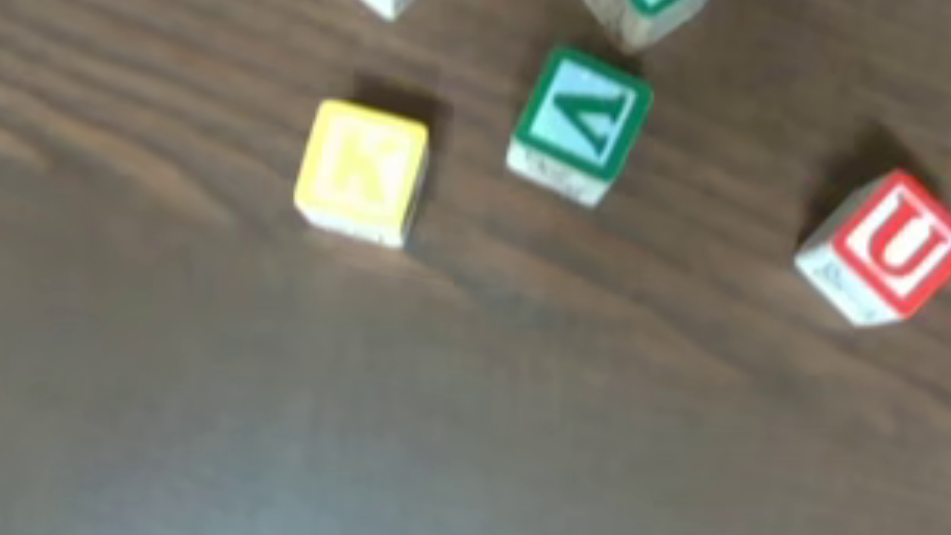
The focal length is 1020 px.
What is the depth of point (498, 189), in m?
0.305
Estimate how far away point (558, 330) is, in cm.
30.2
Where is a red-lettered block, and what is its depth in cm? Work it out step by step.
Location: (880, 258)
Opposite edges: (835, 302), (936, 200)
Span in pixels = sqrt((936 - 835)**2 + (302 - 200)**2) = 144 px
Actual span ~ 3.8 cm
Depth = focal length * actual span / span in pixels = 1020 * 3.8 / 144 = 26.9 cm
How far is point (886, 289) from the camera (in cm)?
27.3
